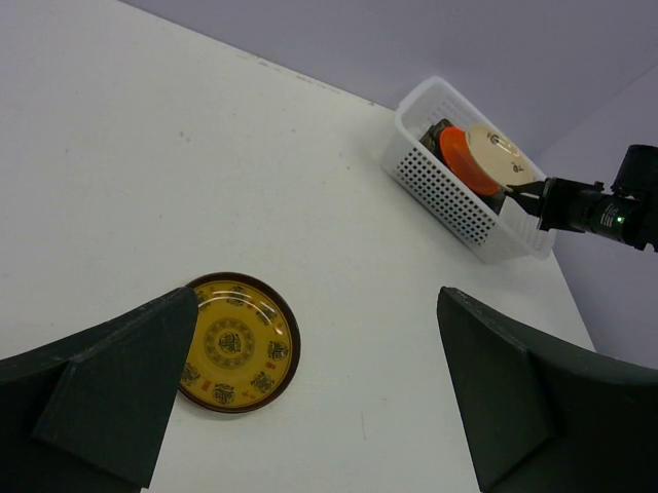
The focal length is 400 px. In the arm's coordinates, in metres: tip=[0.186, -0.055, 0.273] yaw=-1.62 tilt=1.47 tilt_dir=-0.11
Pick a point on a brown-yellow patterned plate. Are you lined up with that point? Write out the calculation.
Brown-yellow patterned plate: pixel (243, 358)
Where the gripper would land, going straight down: (177, 421)
Gap right in the picture ≈ 0.054 m
Gap up in the picture ≈ 0.065 m
Picture right, in the arm's axes = (cos(yaw), sin(yaw)) = (cos(-1.62), sin(-1.62)) = (-0.049, -0.999)
Picture up, in the arm's axes = (-sin(yaw), cos(yaw)) = (0.999, -0.049)
Move = gap right · picture right + gap up · picture up = 0.054 · (-0.049, -0.999) + 0.065 · (0.999, -0.049) = (0.062, -0.057) m
Target = tip + move = (0.186, -0.055) + (0.062, -0.057) = (0.248, -0.112) m
Distance to move = √(0.062² + (-0.057)²) = 0.084 m
Lined up (within 0.02 m)? 0.084 ≥ 0.02, so no
